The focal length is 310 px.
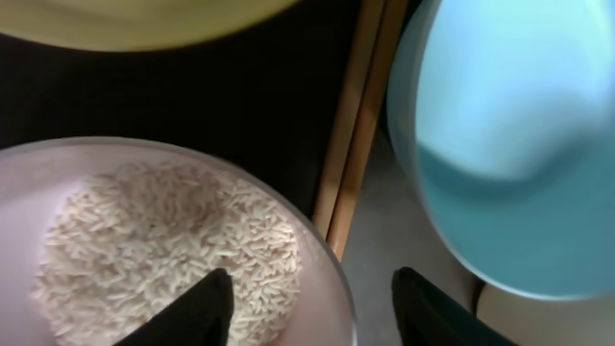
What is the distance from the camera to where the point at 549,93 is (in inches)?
4.81

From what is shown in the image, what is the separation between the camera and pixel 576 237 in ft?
0.338

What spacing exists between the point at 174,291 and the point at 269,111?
7.2cm

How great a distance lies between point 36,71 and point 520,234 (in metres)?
0.171

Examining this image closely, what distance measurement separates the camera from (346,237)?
0.130 metres

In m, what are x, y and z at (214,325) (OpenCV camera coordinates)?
(-0.025, 0.040, 0.082)

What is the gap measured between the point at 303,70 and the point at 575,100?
0.109 m

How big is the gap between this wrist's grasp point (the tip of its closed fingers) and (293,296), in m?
0.027

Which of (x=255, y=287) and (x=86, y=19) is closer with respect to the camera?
(x=86, y=19)

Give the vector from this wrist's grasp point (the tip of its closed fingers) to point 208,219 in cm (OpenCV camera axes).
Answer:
(-3.4, -1.8, 1.3)

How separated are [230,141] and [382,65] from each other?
62 mm

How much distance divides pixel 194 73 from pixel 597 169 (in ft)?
0.497

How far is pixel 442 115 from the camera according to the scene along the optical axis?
0.119 m

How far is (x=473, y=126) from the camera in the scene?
12.3 cm

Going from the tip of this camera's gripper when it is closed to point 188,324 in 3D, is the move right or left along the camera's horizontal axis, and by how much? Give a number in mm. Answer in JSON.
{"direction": "left", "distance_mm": 25}

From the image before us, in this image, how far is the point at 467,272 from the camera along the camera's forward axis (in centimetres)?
14.6

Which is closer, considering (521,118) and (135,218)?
(135,218)

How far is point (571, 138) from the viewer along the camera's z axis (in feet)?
0.406

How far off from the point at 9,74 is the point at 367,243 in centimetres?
14.1

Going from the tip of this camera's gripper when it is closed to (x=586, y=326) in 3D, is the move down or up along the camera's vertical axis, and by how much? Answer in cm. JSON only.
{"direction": "down", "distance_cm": 4.6}

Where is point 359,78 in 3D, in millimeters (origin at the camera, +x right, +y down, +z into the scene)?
(18, -34, 112)

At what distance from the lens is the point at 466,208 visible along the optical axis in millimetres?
118

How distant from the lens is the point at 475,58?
114mm

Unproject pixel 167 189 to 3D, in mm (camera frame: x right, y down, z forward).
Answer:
(-48, 5, 104)

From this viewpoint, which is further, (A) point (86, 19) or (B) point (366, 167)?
(B) point (366, 167)
